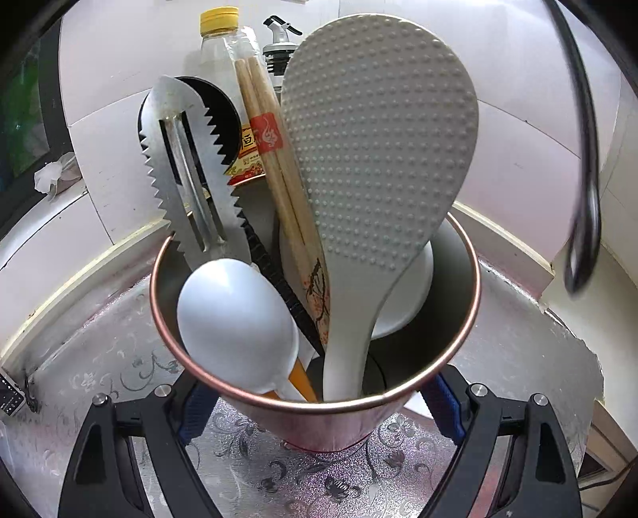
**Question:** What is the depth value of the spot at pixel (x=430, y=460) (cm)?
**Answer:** 14.2 centimetres from the camera.

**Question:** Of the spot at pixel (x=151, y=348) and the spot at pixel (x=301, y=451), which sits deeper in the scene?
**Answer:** The spot at pixel (x=151, y=348).

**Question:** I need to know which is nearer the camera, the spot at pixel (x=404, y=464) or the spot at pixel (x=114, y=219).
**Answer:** That's the spot at pixel (x=404, y=464).

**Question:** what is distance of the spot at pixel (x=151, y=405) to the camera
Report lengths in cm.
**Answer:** Its depth is about 5.8 centimetres.

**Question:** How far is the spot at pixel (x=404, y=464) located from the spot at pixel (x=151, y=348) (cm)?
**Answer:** That's roughly 26.2 centimetres.

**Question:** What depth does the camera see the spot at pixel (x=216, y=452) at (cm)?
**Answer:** The camera is 14.3 centimetres from the spot at pixel (x=216, y=452).

